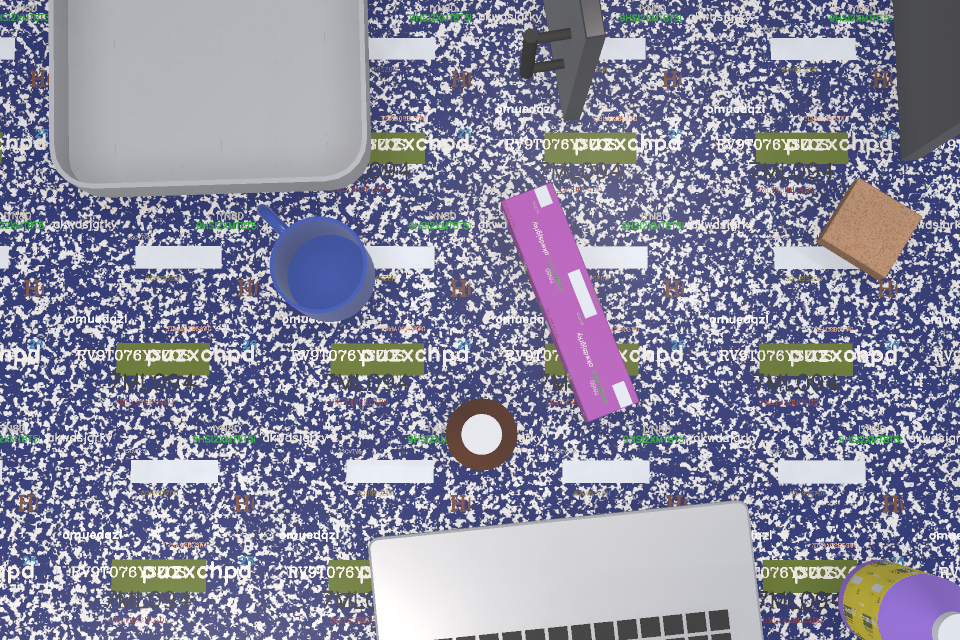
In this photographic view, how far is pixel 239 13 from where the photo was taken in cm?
116.0

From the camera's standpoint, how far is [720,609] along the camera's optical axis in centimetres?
110.9

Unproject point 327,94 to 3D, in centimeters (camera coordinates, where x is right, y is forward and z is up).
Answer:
(-13.1, 115.4, 19.3)

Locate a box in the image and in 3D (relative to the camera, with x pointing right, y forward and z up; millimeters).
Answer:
[869, 229], at (325, 1125, 76)

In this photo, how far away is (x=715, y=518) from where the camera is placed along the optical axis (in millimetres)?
1115

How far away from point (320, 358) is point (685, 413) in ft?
1.022

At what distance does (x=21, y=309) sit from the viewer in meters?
1.142

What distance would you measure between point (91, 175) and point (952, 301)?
2.428 feet

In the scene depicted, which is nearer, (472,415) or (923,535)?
(472,415)

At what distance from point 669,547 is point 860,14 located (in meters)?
0.486

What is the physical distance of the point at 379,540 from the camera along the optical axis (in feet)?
3.655

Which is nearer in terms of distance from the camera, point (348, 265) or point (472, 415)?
point (472, 415)

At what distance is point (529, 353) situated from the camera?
1139 mm

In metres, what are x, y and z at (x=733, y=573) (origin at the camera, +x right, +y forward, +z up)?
(0.209, 1.112, -0.209)

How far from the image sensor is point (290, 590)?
112.2 centimetres

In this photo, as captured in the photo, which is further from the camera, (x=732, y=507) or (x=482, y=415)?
(x=732, y=507)

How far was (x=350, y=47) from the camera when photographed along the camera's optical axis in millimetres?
1158

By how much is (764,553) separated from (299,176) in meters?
0.505
